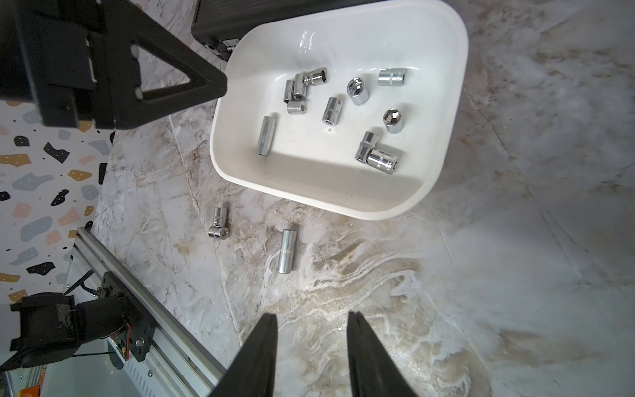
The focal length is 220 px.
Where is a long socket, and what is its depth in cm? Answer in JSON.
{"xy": [286, 250], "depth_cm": 26.3}
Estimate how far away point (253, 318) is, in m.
0.292
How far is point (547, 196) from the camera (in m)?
0.173
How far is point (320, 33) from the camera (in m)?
0.233
